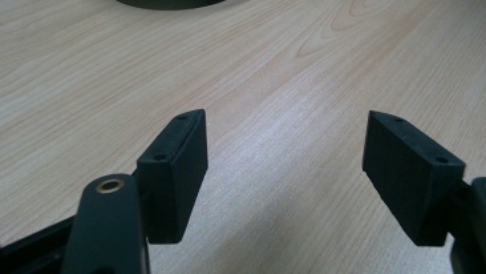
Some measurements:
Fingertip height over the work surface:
3.6 cm
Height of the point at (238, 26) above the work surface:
0.0 cm
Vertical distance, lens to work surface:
12.5 cm
